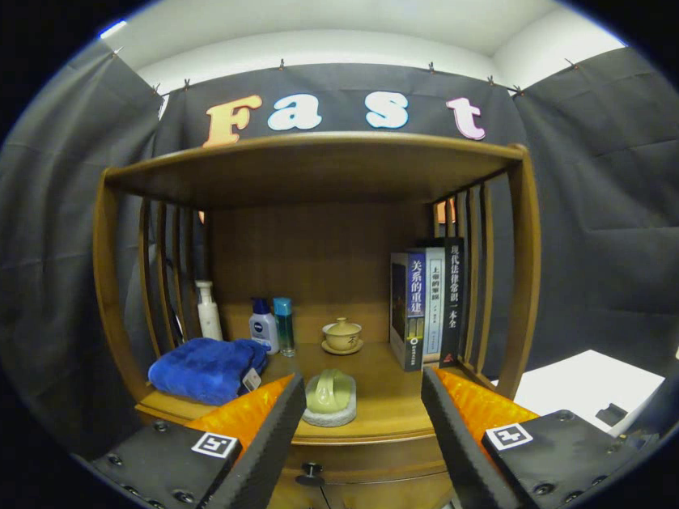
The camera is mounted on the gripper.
Find the distance between the saucer near (342, 349) and the camera.
A: 525 mm B: 263 mm C: 132 mm
A

Find the distance between the spot at (433, 329) and the camera.
A: 422 mm B: 213 mm C: 108 mm D: 54 mm
A

Find the distance between the grey coaster near (329, 420) and the camera.
A: 131 mm B: 274 mm C: 572 mm D: 62 mm
B

